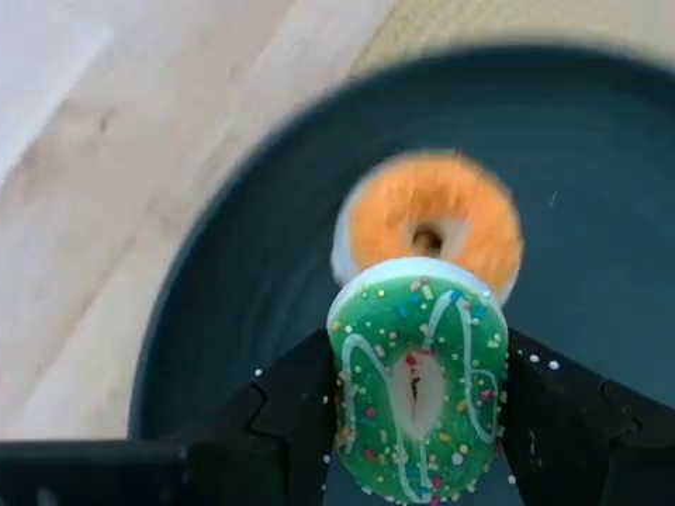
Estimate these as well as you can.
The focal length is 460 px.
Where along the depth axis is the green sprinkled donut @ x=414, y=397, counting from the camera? About 8.7 cm.
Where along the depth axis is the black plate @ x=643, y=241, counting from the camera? About 12.6 cm.
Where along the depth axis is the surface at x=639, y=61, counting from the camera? About 11.6 cm.
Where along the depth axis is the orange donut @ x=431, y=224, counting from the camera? About 11.8 cm.
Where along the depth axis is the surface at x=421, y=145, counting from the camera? About 12.6 cm.
